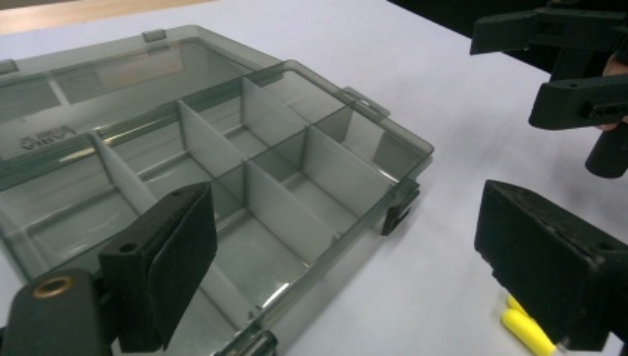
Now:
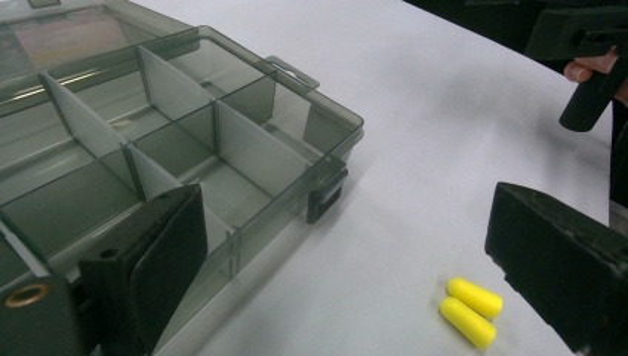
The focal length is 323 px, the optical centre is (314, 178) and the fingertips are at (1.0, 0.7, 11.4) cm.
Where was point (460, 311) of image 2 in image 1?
[521, 322]
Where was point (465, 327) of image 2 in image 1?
[526, 337]
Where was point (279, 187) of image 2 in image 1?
[360, 202]
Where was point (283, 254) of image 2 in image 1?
[361, 260]
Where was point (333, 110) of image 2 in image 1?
[406, 137]
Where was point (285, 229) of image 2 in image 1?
[362, 238]
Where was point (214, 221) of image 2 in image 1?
[320, 227]
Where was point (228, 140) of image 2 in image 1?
[313, 159]
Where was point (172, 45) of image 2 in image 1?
[264, 76]
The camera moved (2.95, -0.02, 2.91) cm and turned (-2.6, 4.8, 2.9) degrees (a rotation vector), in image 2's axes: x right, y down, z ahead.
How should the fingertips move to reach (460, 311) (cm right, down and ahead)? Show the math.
Same point in image 1: (521, 322)
Lens distortion: small
Corrected for the turn = (521, 322) rotated by (2.6, -4.8, -2.9) degrees = (488, 289)
Parallax in x = 488 - 460 = 28 px
Pixels from centre = 488 - 314 = 174 px
Depth = (focal length * move right - pixels from centre * move ahead) / parallax = (323 * 2.95 - 174 * 2.91) / 28 = (952.85 - 506.34) / 28 = 446.51 / 28 = 15.9 cm
Right of the camera = (x - centre x) * depth / focal length = (460 - 314) * 15.9 / 323 = 7.2 cm
Down from the camera = (y - centre y) * depth / focal length = (311 - 178) * 15.9 / 323 = 6.5 cm
Offset = (right, down, depth) - fingertips = (7.2, 6.5, 15.9) - (1.0, 0.7, 11.4) = (6.2, 5.8, 4.5) cm
If I closed now, would that point be between the fingertips? no
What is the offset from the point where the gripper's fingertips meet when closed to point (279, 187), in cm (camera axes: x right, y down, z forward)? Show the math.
Same point in image 1: (360, 202)
Lens distortion: small
Corrected for the turn = (360, 202) rotated by (2.6, -4.8, -2.9) degrees = (333, 186)
Parallax in x = 333 - 279 = 54 px
Pixels from centre = 333 - 314 = 19 px
Depth = (focal length * move right - pixels from centre * move ahead) / parallax = (323 * 2.95 - 19 * 2.91) / 54 = (952.85 - 55.29) / 54 = 897.56 / 54 = 16.6 cm
Right of the camera = (x - centre x) * depth / focal length = (279 - 314) * 16.6 / 323 = -1.8 cm
Down from the camera = (y - centre y) * depth / focal length = (187 - 178) * 16.6 / 323 = 0.5 cm
Offset = (right, down, depth) - fingertips = (-1.8, 0.5, 16.6) - (1.0, 0.7, 11.4) = (-2.8, -0.2, 5.2) cm
If I closed now, would that point be between the fingertips? no
